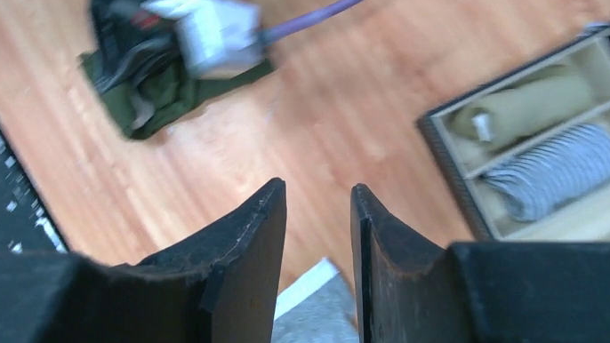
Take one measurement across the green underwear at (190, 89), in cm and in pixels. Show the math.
Physical span: about 4.5 cm
Endpoints: (176, 62), (199, 105)
Span in pixels = sqrt((199 - 176)^2 + (105 - 62)^2) = 49 px
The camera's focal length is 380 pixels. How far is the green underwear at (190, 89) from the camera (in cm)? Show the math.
Distance = focal length * physical span / span in pixels = 380 * 4.5 / 49 = 34.9 cm
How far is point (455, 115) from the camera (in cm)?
33.9
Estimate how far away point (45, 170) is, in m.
0.368
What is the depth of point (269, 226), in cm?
11.1
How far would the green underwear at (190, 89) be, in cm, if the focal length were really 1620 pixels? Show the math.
Distance = focal length * physical span / span in pixels = 1620 * 4.5 / 49 = 148.8 cm
